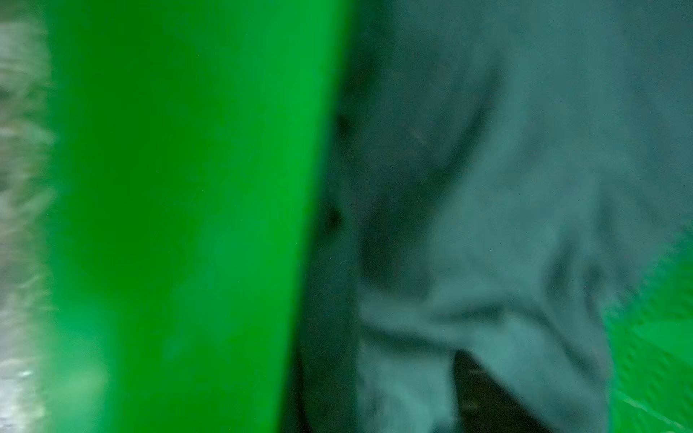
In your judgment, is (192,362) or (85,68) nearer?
(85,68)

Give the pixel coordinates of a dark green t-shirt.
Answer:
[524, 187]

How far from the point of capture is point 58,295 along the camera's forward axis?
79mm

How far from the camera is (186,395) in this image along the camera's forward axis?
0.070 meters

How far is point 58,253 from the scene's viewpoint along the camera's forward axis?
7.8cm

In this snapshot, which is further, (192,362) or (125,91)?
(192,362)

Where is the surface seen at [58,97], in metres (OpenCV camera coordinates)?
(-0.084, -0.034, 0.071)

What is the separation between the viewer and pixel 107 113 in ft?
0.252

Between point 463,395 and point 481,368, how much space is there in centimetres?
1.6

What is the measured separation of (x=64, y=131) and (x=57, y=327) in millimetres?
60

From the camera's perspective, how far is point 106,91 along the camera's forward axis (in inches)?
2.98

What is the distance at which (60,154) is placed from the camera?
0.073 meters

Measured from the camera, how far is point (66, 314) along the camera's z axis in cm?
8.1

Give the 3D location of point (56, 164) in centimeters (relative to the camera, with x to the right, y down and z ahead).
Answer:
(-8.7, -1.6, 7.4)

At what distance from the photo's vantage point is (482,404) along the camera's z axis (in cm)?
8.0

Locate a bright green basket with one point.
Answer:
(188, 187)
